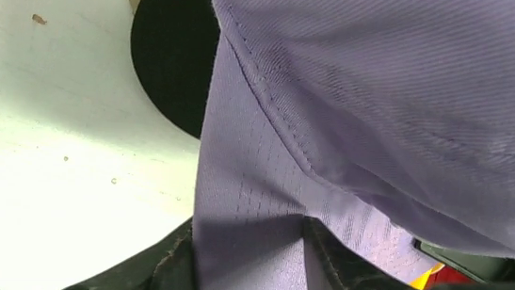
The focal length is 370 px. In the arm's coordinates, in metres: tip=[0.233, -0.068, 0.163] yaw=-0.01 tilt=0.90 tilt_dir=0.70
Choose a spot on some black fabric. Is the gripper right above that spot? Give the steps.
Black fabric: pixel (175, 26)
Spot straight below the gripper: (256, 224)
Error right in the picture ≈ 0.034 m, ignoring height (the point only appears left of the landing spot because of the viewpoint)
Error up in the picture ≈ 0.079 m
Picture right, in the arm's axes = (cos(yaw), sin(yaw)) = (cos(-0.01), sin(-0.01)) = (1.000, -0.010)
Picture up, in the arm's axes = (-sin(yaw), cos(yaw)) = (0.010, 1.000)
Move = error right × picture right + error up × picture up = 0.034 × (1.000, -0.010) + 0.079 × (0.010, 1.000) = (0.035, 0.079) m
Target = tip + move = (0.233, -0.068) + (0.035, 0.079) = (0.268, 0.011) m
Distance to move = √(0.035² + 0.079²) = 0.086 m
Lined up (within 0.02 m)? 0.086 ≥ 0.02, so no
